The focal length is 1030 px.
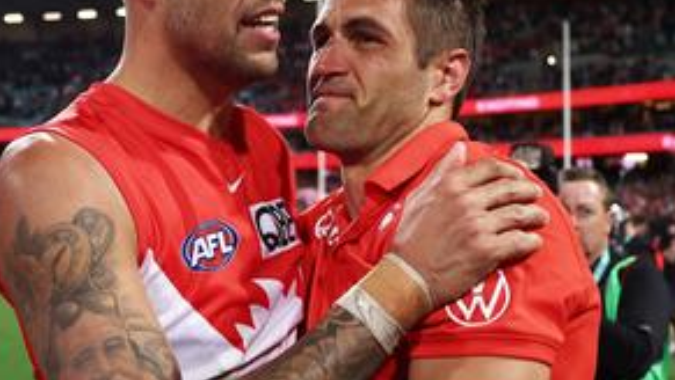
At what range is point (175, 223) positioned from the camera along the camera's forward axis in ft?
7.31

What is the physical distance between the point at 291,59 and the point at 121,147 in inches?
2058

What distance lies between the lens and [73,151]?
83.3 inches

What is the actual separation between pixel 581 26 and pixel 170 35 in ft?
155

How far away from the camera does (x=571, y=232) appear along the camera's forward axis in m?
2.11

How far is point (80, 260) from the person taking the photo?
1949 millimetres

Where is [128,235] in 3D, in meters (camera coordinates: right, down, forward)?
(-0.42, 0.09, 2.06)

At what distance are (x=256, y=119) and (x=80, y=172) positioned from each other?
0.86 meters

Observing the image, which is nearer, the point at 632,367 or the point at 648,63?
the point at 632,367

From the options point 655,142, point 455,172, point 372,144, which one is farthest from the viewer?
point 655,142

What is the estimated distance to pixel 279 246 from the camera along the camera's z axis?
2.48 metres

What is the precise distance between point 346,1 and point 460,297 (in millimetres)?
849

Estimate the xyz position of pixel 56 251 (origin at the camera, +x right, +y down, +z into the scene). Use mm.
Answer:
(-541, 118, 1961)

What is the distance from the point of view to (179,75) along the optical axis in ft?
8.24

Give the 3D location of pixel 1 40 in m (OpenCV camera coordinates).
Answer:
(-21.52, -9.57, 64.82)

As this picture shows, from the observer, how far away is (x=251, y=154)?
2.71 m

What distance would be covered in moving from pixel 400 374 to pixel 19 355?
15455mm

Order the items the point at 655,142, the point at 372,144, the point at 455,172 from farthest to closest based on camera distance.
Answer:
the point at 655,142, the point at 372,144, the point at 455,172

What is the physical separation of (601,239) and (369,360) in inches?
149

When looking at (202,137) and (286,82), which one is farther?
(286,82)

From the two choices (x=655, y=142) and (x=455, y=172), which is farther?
(x=655, y=142)

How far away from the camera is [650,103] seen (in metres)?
46.1

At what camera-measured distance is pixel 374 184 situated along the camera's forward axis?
2230 millimetres
